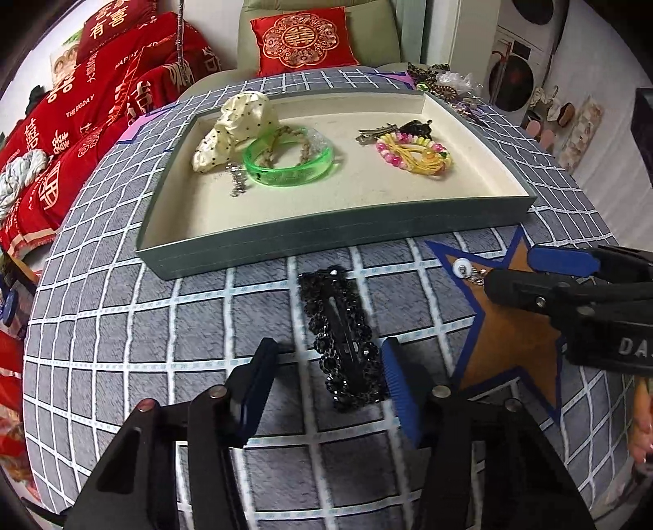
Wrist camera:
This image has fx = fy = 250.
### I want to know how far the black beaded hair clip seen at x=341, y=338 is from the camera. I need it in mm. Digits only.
126

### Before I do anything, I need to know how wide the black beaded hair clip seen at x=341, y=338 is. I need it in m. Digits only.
0.032

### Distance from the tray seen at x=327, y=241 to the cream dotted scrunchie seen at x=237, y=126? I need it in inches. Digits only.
4.9

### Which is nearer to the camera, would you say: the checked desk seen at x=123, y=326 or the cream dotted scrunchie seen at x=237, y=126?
checked desk

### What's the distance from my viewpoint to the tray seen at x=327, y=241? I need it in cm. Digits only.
14.7

